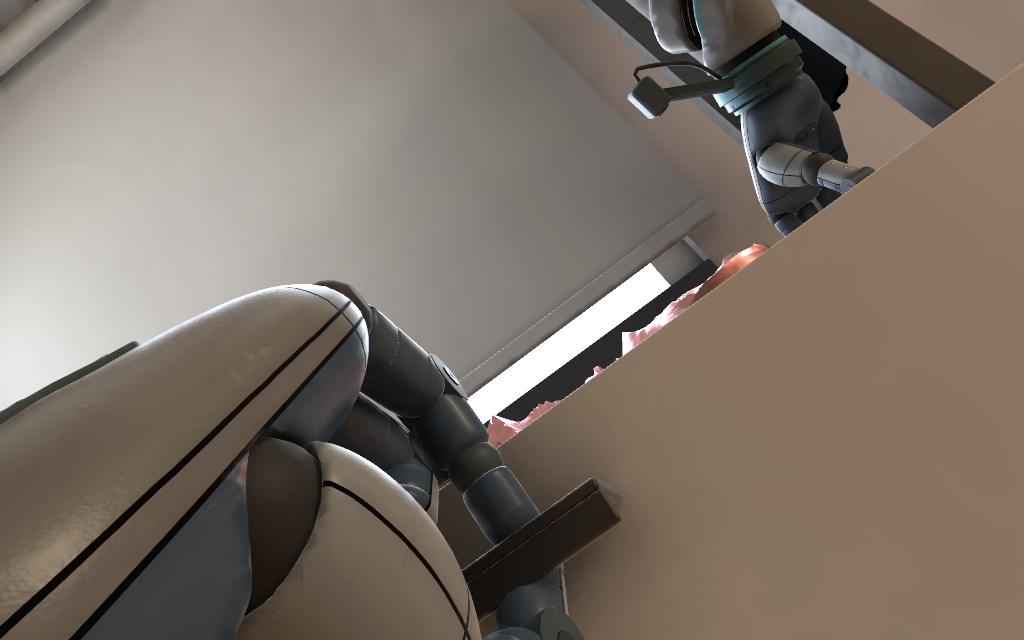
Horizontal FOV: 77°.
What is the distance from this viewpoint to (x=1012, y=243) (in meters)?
0.15

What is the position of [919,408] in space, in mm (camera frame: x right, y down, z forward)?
(92, 20, 146)

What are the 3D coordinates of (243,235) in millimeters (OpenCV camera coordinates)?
(-488, -154, 1167)

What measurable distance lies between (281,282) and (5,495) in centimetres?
110.0

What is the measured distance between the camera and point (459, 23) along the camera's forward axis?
3.827 feet

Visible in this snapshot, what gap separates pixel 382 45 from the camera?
1.22 m

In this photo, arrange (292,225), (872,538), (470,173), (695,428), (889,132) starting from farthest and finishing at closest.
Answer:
(292,225), (470,173), (889,132), (695,428), (872,538)

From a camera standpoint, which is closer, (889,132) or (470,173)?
(889,132)

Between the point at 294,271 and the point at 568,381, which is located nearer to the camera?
the point at 568,381

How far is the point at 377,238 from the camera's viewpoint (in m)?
1.06

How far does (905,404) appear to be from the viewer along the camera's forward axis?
0.15m

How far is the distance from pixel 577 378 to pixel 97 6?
5.332 feet

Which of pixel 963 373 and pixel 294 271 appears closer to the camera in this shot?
pixel 963 373

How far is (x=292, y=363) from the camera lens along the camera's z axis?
0.09 m

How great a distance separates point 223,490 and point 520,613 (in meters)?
0.08

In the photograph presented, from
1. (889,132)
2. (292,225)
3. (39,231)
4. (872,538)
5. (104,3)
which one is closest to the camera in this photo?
(872,538)

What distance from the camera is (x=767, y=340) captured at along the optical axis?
0.532 feet

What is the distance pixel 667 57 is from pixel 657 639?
2.687 feet

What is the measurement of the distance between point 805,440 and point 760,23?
1.291ft

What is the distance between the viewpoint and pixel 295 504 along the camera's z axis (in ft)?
0.25

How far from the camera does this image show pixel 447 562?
3.53 inches

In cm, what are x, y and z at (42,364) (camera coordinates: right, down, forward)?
(-90.1, 8.5, 123.3)

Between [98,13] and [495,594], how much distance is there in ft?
6.55
